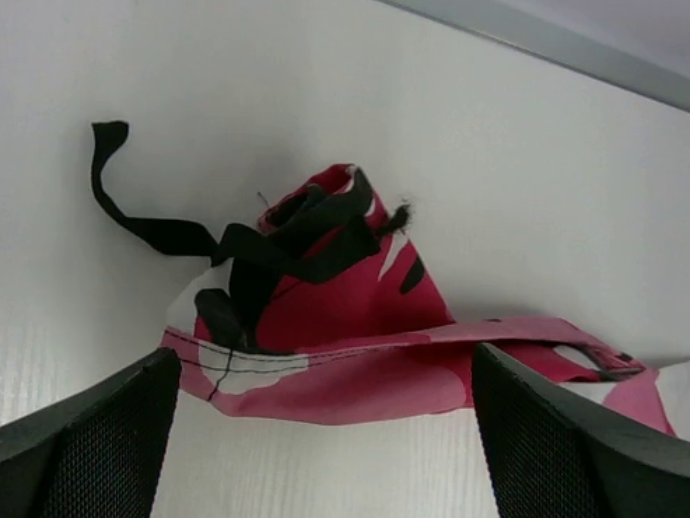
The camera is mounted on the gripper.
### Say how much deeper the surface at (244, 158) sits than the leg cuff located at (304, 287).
0.035 m

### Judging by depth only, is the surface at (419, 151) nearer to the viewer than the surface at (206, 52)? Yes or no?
no

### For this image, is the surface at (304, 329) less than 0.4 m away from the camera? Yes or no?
yes

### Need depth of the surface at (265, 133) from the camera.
0.248 m

